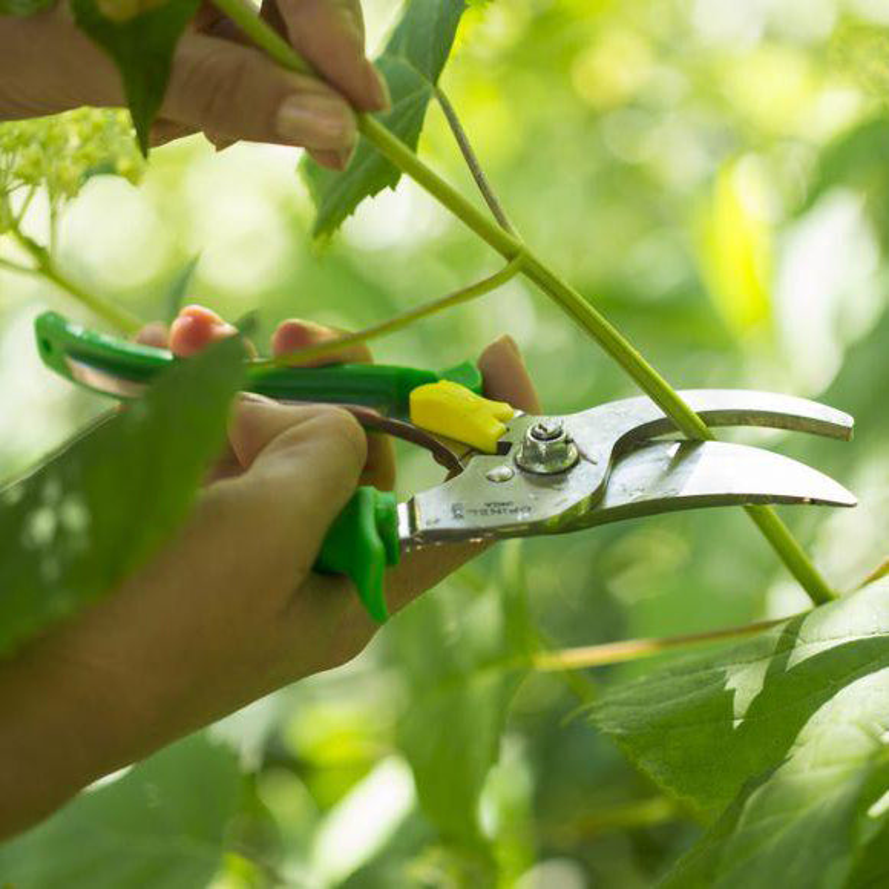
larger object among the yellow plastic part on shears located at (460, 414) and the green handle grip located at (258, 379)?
green handle grip
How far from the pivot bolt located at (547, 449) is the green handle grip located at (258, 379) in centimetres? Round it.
9
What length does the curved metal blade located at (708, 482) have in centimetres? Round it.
6
